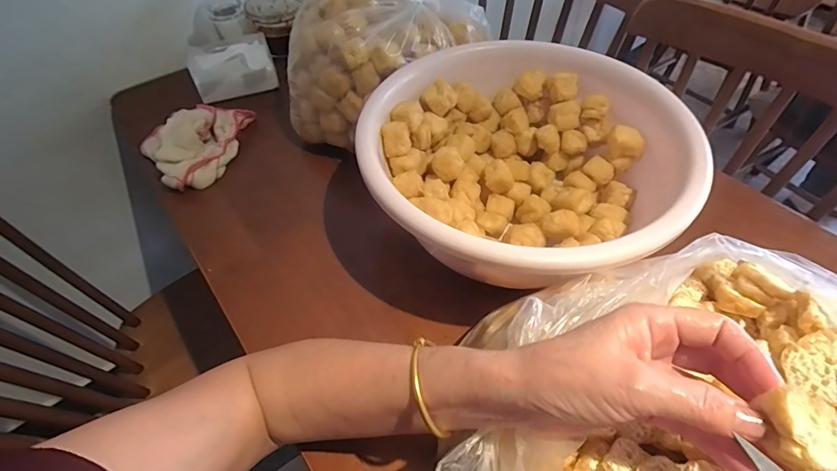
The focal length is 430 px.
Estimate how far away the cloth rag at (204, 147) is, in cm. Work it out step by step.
Opposite edges: (140, 151), (255, 116)
Real size ~ 16.4 cm
Apparent size = sqrt((255 - 140)**2 + (151 - 116)**2) = 120 px
Depth = focal length * real size / apparent size = 430 * 16.4 / 120 = 58.8 cm
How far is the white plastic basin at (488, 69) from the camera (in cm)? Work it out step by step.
Opposite edges: (357, 164), (712, 164)
Real size ~ 39.1 cm
Apparent size = 712 - 357 = 355 px
Depth = focal length * real size / apparent size = 430 * 39.1 / 355 = 47.4 cm
